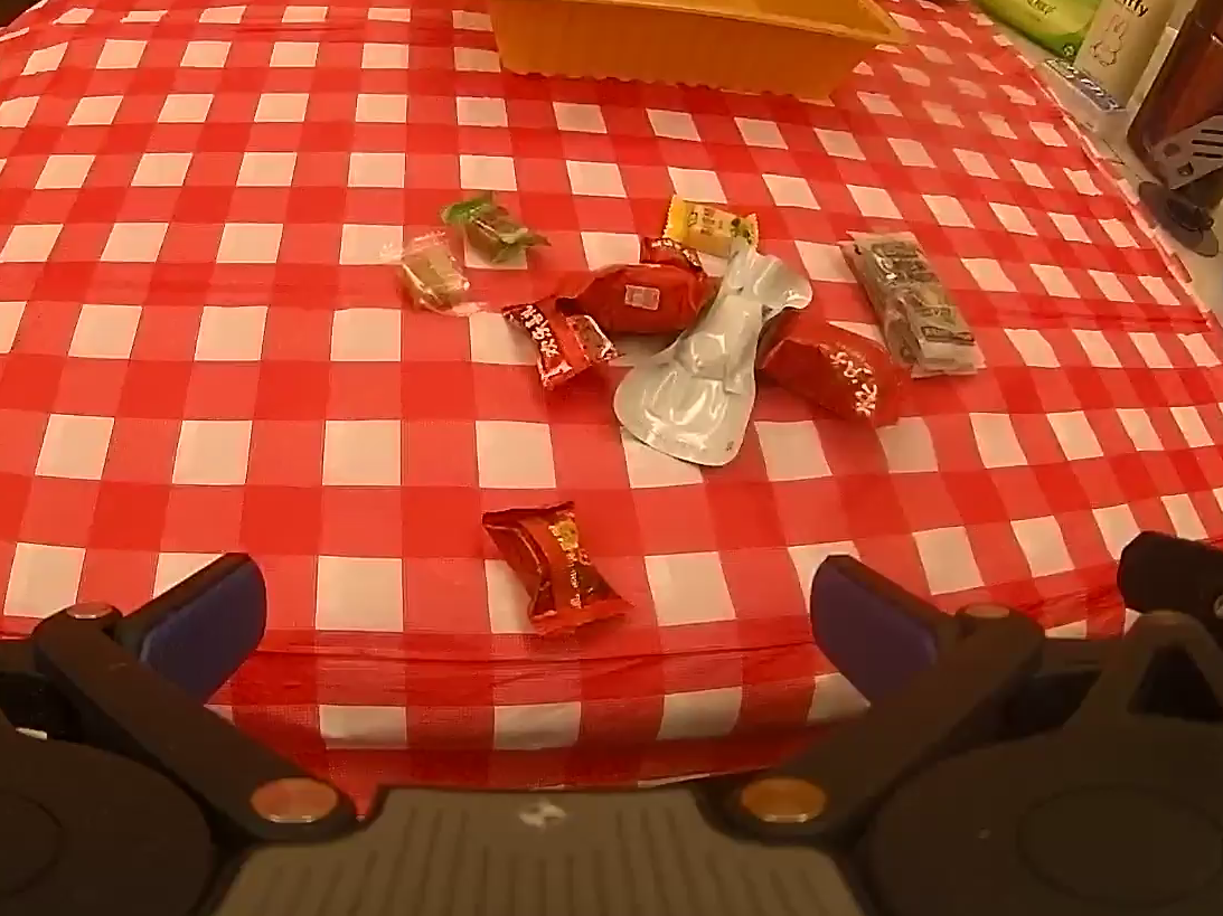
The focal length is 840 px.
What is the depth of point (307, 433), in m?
0.297
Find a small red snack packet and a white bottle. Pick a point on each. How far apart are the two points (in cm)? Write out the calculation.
Small red snack packet: at (539, 541), depth ≈ 26.2 cm
White bottle: at (1118, 47), depth ≈ 59.7 cm
Difference across the image ≈ 63.8 cm
Depth difference = 59.7 - 26.2 = 33.5 cm
Distance = √(difference across the image² + depth difference²) = √(63.8² + 33.5²) = 72.1 cm
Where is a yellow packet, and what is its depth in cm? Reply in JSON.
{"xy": [695, 224], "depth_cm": 39.1}
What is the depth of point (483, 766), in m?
0.249
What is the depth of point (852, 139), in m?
0.491
